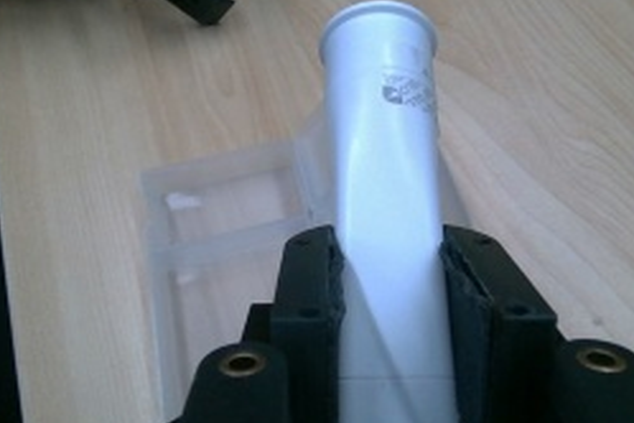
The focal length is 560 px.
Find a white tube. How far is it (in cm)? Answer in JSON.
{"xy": [375, 47], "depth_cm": 12.4}
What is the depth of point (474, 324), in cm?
8.0
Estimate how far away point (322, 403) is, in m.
0.076
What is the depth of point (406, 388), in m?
0.088
